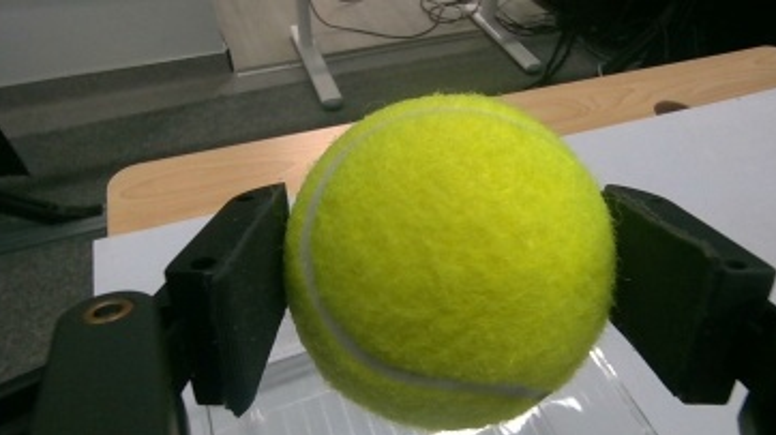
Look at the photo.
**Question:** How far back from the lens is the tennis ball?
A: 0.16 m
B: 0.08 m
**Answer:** B

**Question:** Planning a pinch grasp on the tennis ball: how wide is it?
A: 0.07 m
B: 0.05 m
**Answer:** A

